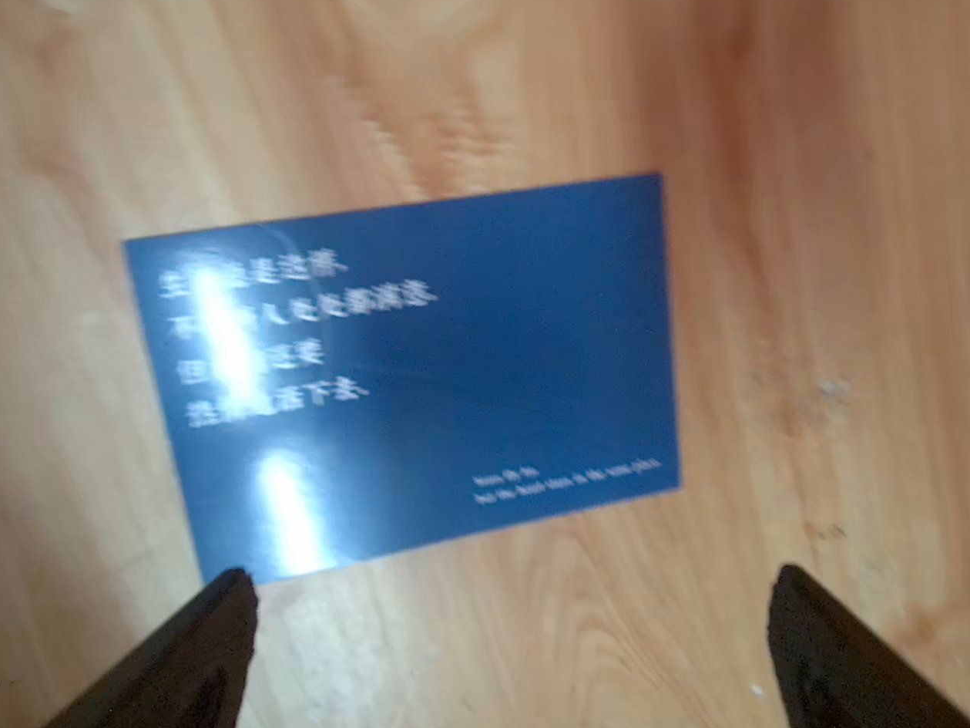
Measured from the camera, the navy blue card seen at (x=427, y=364) is 14.4 centimetres away.
Horizontally, the navy blue card seen at (x=427, y=364) is offset from the gripper to the left.
